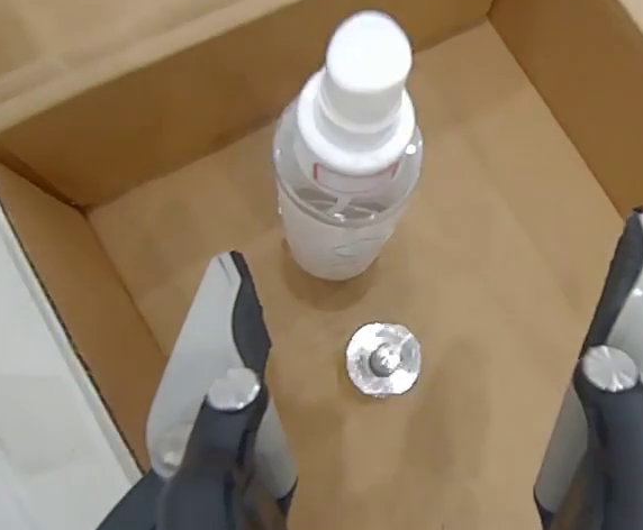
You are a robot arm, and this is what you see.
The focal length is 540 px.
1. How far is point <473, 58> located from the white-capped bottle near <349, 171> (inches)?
Just about 6.3 in.
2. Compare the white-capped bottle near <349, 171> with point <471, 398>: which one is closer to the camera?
It looks like the white-capped bottle near <349, 171> is nearer.
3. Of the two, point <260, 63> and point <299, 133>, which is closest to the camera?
Point <299, 133> is closer.
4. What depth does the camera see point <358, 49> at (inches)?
Somewhere near 3.7 in.
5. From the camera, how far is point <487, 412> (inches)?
Around 8.5 in.
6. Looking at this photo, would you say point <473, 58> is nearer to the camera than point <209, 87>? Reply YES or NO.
NO
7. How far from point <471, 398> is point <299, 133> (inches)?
Looks like 5.7 in.
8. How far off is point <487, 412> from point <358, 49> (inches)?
Looks like 6.6 in.
